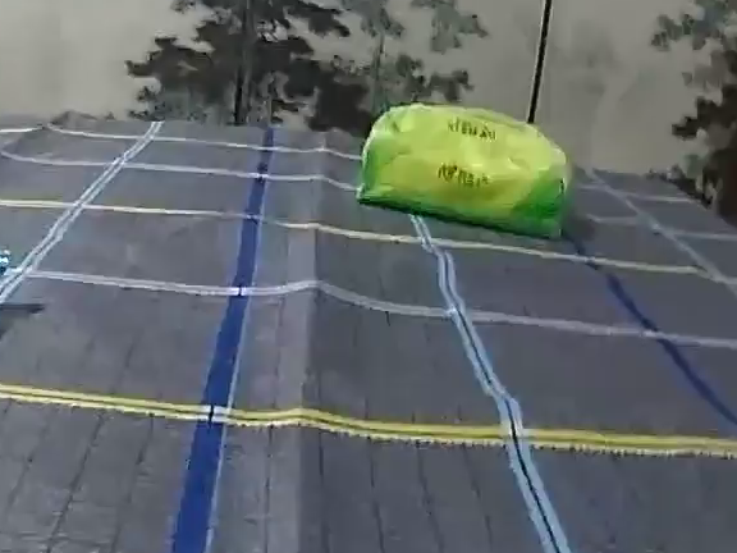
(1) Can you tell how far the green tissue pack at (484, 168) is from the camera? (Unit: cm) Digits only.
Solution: 47.9
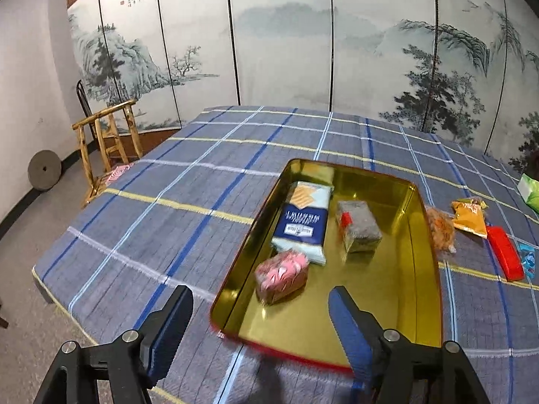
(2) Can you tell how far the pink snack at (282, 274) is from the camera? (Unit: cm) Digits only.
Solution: 19.0
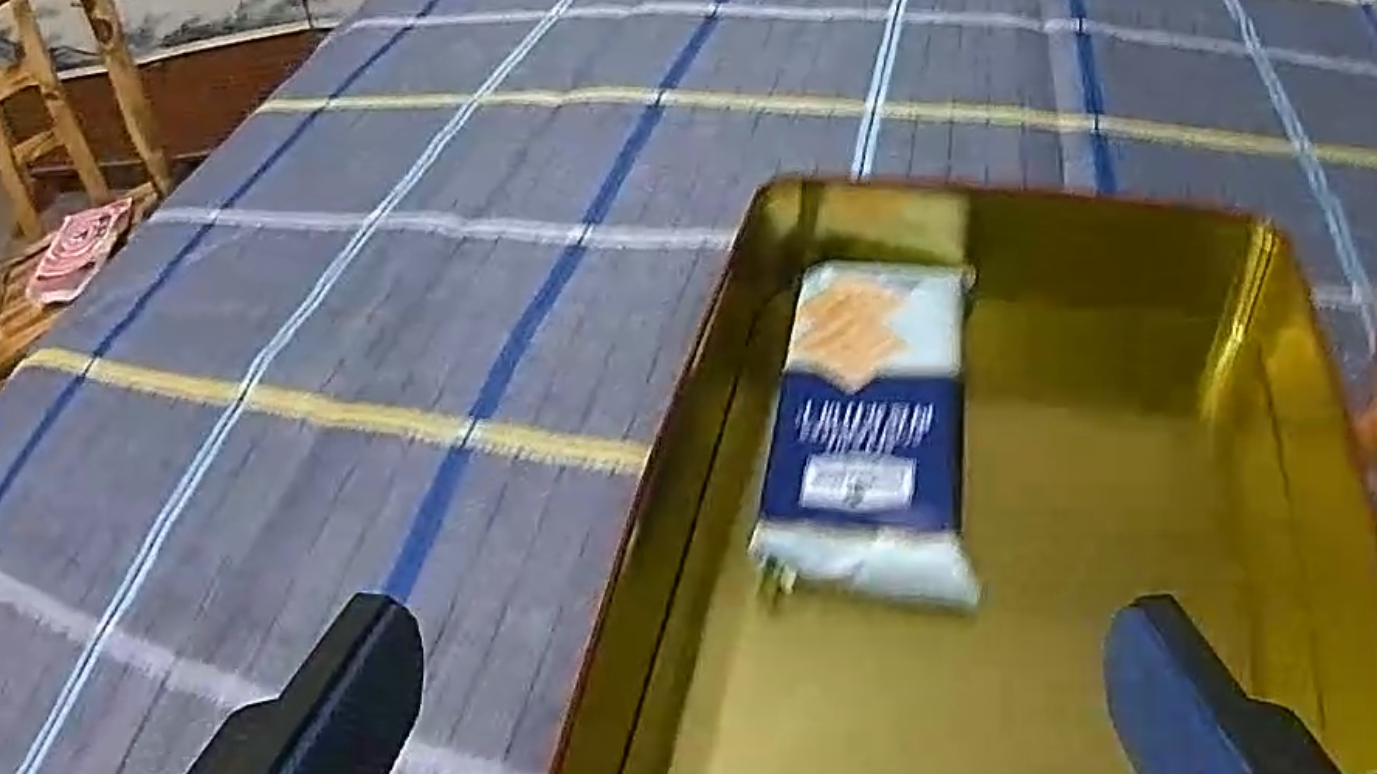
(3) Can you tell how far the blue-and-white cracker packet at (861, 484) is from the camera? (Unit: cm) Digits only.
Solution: 25.5
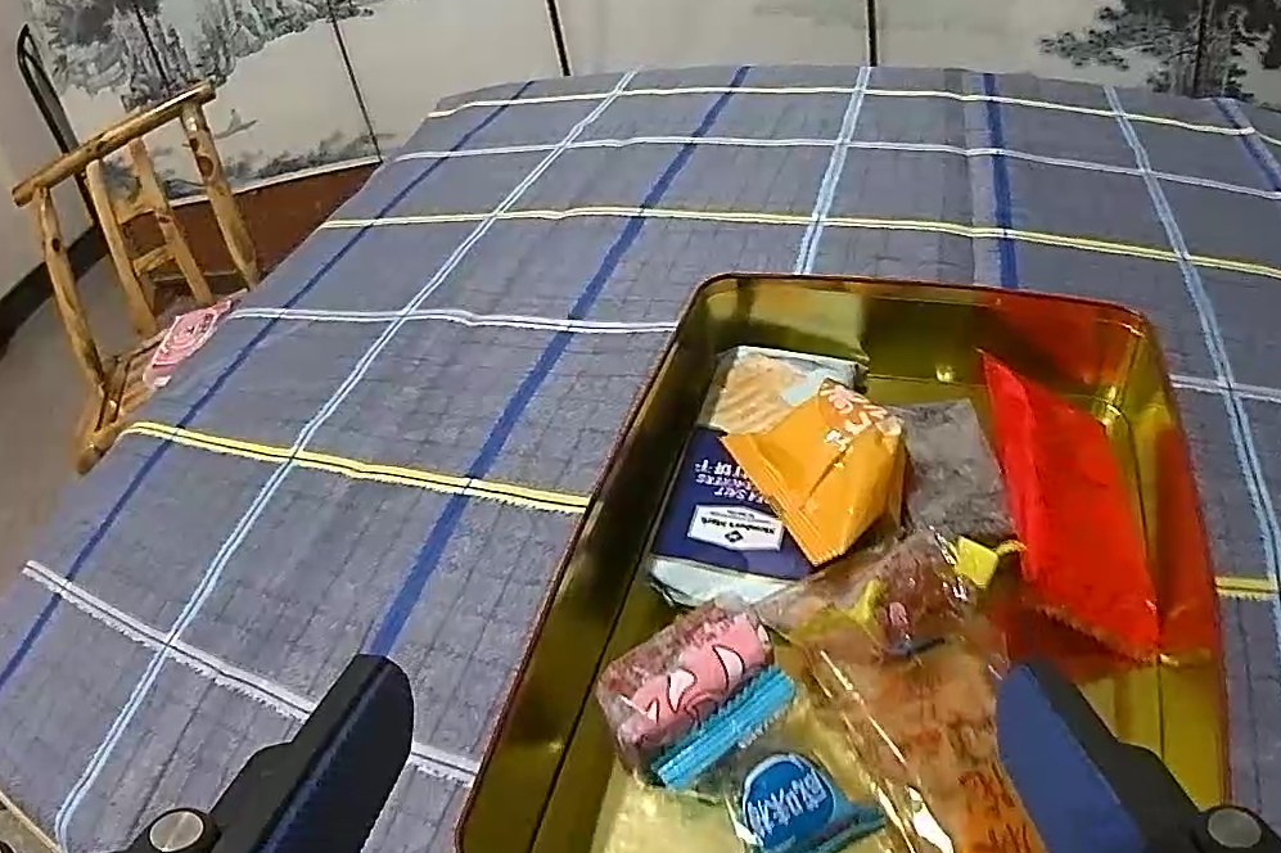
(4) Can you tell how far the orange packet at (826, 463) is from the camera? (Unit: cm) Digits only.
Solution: 23.5
